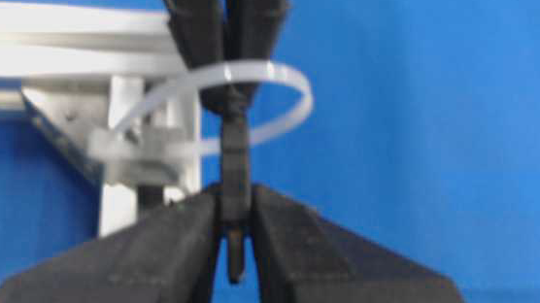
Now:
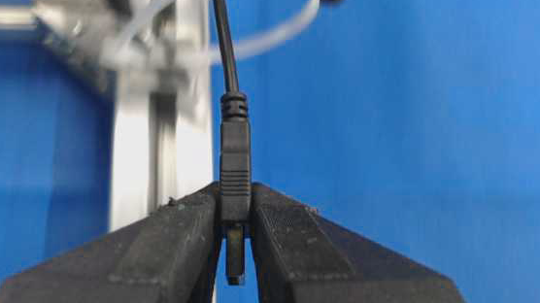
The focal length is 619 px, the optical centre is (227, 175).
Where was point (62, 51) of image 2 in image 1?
[50, 133]
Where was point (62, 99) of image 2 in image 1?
[50, 180]
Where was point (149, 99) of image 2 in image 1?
[136, 192]
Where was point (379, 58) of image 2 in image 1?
[369, 140]
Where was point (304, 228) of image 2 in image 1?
on the gripper
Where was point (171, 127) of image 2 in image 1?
hidden
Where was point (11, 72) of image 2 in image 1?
out of view
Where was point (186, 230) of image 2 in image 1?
on the gripper
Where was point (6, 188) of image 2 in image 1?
out of view
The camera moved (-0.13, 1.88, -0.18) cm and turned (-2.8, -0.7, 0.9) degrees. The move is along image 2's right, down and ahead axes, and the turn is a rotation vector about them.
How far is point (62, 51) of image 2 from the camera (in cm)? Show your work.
Match in image 1: (50, 133)
Lens distortion: small
Without the rotation = (50, 133) rotated by (2.8, 0.7, -0.9) degrees = (57, 105)
Shift in y = 105 - 51 = 54 px
Pixels from centre = 105 - 175 = -70 px
Depth = (focal length · move down - pixels from centre · move ahead) / shift = (619 · 1.88 - (-70) · (-0.18)) / 54 = (1163.72 - 12.6) / 54 = 1151.12 / 54 = 21.3 cm
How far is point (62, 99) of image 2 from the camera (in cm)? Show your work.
Match in image 1: (50, 180)
Lens distortion: small
Without the rotation = (50, 180) rotated by (2.8, 0.7, -0.9) degrees = (58, 152)
Shift in y = 152 - 99 = 53 px
Pixels from centre = 152 - 175 = -23 px
Depth = (focal length · move down - pixels from centre · move ahead) / shift = (619 · 1.88 - (-23) · (-0.18)) / 53 = (1163.72 - 4.14) / 53 = 1159.58 / 53 = 21.9 cm
